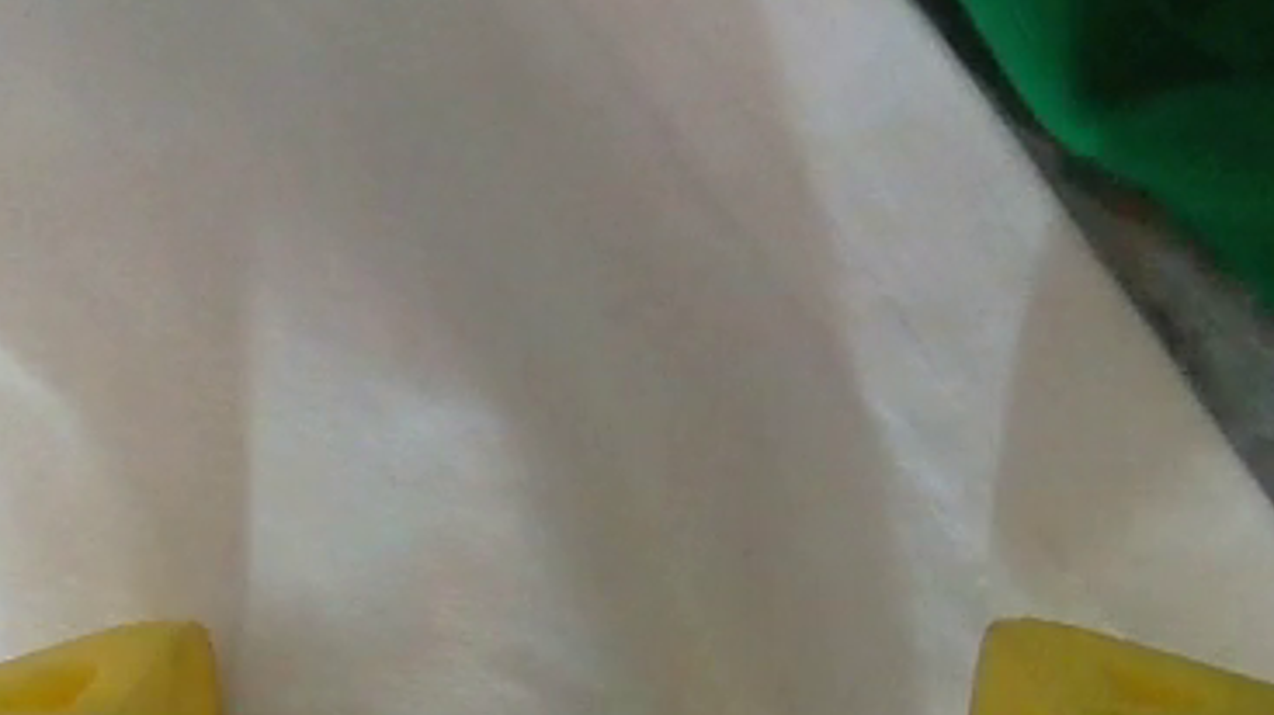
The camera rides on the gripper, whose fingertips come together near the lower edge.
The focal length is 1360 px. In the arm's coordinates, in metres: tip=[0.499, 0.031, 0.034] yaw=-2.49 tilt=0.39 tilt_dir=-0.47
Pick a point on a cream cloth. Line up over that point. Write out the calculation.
Cream cloth: pixel (373, 199)
Spot straight below the gripper: (622, 610)
Offset right in the picture ≈ -0.019 m
Offset up in the picture ≈ 0.032 m
Picture right, in the arm's axes = (cos(yaw), sin(yaw)) = (cos(-2.49), sin(-2.49)) = (-0.795, -0.606)
Picture up, in the arm's axes = (-sin(yaw), cos(yaw)) = (0.606, -0.795)
Move = offset right × picture right + offset up × picture up = -0.019 × (-0.795, -0.606) + 0.032 × (0.606, -0.795) = (0.034, -0.014) m
New position = tip + move = (0.499, 0.031) + (0.034, -0.014) = (0.533, 0.017) m
Length of the move = √(0.034² + (-0.014)²) = 0.037 m
Lined up to begin with (within 0.02 m)? 0.037 ≥ 0.02, so no
